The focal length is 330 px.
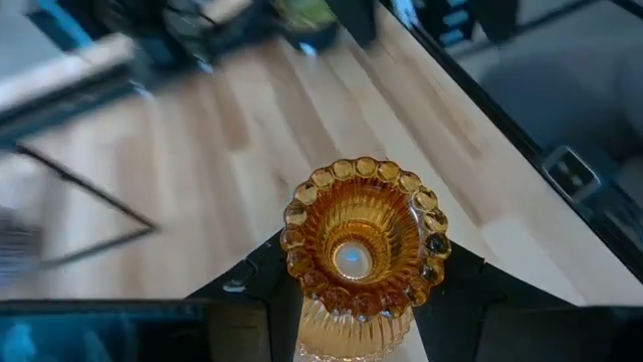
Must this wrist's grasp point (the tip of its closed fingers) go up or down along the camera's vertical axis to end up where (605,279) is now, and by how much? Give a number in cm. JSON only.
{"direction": "down", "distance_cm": 6.8}

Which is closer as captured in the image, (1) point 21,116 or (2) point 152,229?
(2) point 152,229

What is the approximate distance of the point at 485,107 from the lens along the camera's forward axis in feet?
1.34

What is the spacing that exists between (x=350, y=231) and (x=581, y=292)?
31.1 centimetres

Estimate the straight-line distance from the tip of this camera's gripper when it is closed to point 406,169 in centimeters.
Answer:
28.7

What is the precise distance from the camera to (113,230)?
1.317 ft

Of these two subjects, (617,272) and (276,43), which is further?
(276,43)

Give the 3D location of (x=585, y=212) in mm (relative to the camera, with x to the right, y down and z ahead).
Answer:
(261, 29, 321)

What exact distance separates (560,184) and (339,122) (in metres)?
0.26

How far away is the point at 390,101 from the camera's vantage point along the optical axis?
1.429 ft

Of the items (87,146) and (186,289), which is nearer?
(186,289)

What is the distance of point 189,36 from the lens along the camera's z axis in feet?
1.67

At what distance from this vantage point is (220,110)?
476mm

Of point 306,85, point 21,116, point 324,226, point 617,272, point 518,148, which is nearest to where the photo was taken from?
point 324,226

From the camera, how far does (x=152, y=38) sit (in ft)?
1.57

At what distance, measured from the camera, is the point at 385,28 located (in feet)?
1.68

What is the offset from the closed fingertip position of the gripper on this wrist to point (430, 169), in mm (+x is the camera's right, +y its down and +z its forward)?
(113, -35, 266)

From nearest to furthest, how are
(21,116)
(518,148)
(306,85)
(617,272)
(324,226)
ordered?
(324,226) < (617,272) < (518,148) < (306,85) < (21,116)

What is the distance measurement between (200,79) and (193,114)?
2.87 inches

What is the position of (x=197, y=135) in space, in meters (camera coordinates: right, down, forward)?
(-0.179, -0.068, 0.459)

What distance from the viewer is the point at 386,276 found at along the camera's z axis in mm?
79

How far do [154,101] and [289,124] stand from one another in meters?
0.24

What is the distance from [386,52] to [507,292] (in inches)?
18.83

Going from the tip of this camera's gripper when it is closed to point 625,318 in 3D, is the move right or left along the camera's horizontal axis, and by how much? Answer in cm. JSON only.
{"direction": "right", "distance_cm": 2.2}

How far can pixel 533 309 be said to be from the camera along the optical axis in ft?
0.16

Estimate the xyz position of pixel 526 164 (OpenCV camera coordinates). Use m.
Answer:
(0.227, -0.021, 0.360)

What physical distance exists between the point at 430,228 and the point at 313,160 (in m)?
0.33
